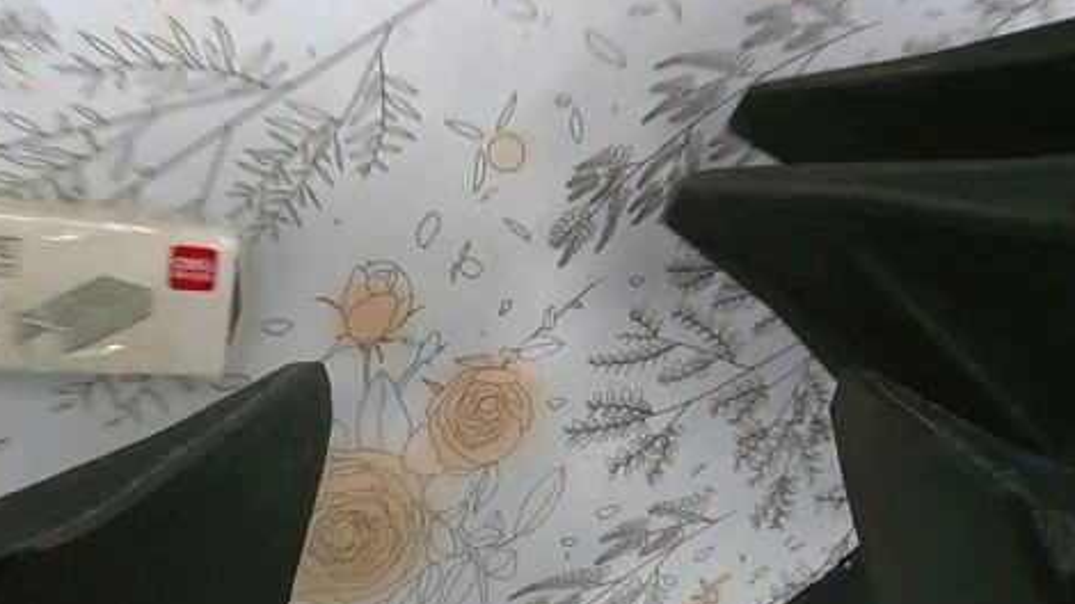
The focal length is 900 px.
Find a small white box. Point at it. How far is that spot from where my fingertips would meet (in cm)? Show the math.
Where the fingertips would meet: at (582, 389), depth: about 14.9 cm
Small white box: at (5, 284), depth: about 16.1 cm
Forward = object depth - fingertip depth = 16.1 - 14.9 = 1.2 cm
Right of the fingertips: about -10.5 cm
Down from the fingertips: about -1.7 cm
Distance = sqrt(forward^2 + right^2 + down^2) = sqrt(1.2^2 + (-10.5)^2 + (-1.7)^2) = 10.7 cm
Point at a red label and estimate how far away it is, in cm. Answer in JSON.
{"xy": [193, 261], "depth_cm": 17.0}
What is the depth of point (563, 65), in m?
0.212
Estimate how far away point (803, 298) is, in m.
0.167
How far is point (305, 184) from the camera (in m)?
0.193
